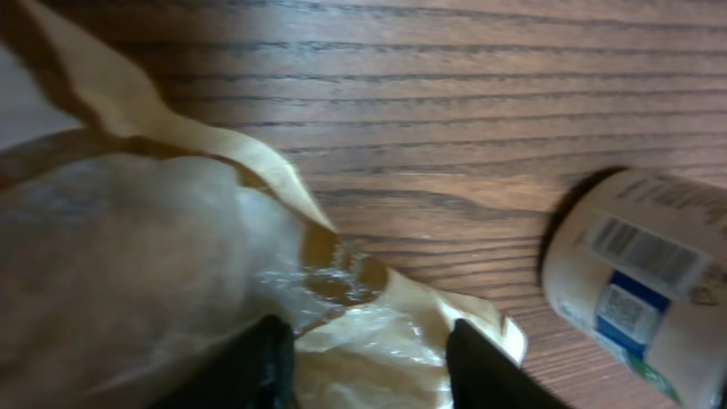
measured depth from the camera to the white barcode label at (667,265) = 10.6cm
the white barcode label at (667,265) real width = 1.4cm
